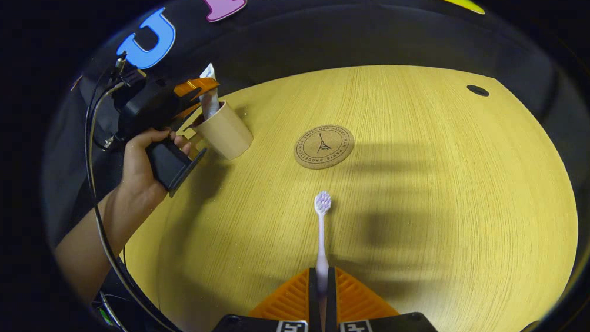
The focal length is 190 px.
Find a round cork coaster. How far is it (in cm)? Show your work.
Position in the image: (325, 145)
Edges: (295, 158), (352, 135)
Apparent span = sqrt((352 - 295)**2 + (158 - 135)**2) = 61 px
Actual span ~ 9.2 cm
Depth = focal length * actual span / apparent span = 190 * 9.2 / 61 = 28.7 cm
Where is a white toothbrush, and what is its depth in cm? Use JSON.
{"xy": [322, 202], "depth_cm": 19.4}
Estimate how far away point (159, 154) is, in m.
0.176
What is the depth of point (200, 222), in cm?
26.4
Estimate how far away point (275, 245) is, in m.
0.207
